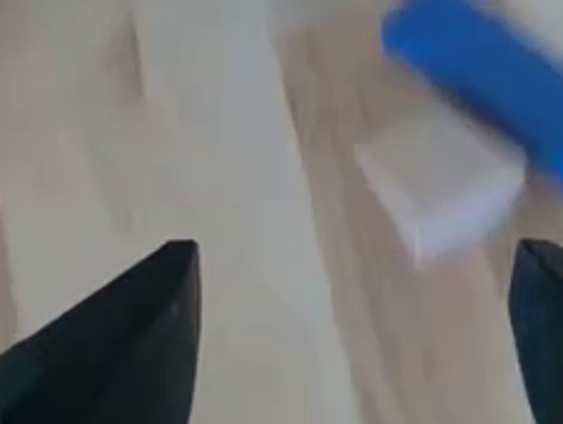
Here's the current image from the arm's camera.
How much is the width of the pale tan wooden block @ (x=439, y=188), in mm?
Roughly 40 mm
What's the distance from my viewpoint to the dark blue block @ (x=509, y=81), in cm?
Roughly 23.9 cm
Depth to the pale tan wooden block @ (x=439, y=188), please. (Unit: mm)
Roughly 233 mm
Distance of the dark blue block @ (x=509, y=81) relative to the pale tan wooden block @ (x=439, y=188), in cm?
Roughly 3.9 cm
